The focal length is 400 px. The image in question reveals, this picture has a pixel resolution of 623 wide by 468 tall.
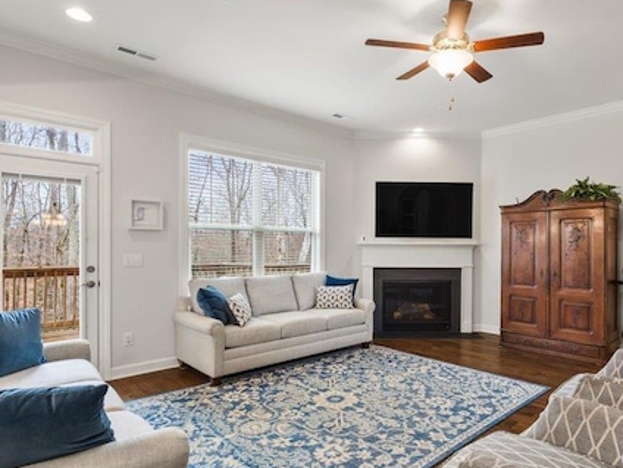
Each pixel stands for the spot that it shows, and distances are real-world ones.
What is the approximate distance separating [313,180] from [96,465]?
461cm

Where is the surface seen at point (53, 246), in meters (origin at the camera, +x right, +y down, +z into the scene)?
(-2.17, 0.12, 3.87)

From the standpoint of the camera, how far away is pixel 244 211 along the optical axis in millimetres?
5032

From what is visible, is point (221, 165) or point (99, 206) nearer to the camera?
point (99, 206)

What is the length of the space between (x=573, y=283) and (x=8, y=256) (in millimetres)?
5356

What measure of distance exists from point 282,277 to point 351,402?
6.86 ft

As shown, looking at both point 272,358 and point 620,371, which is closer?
point 620,371

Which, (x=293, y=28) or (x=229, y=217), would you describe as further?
(x=229, y=217)

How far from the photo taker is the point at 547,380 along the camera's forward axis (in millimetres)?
3414

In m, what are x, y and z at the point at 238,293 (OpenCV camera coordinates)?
(-0.73, 0.63, 4.39)

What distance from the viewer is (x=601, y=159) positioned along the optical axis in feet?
14.3

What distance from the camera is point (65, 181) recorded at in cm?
392

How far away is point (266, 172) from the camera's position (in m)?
5.22

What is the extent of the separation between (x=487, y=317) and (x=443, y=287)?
0.81 m

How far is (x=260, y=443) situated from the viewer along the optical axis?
2.52m

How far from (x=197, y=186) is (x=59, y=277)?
1527 mm

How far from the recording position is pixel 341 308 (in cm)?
484

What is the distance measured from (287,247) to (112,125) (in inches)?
90.5

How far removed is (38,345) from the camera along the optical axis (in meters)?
2.76

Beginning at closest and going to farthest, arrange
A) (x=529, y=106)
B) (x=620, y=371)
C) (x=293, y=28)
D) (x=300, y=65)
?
(x=620, y=371) → (x=293, y=28) → (x=300, y=65) → (x=529, y=106)

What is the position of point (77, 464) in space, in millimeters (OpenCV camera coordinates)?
(-666, 672, 1270)

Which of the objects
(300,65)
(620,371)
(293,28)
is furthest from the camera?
(300,65)

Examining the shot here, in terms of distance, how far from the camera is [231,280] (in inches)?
178
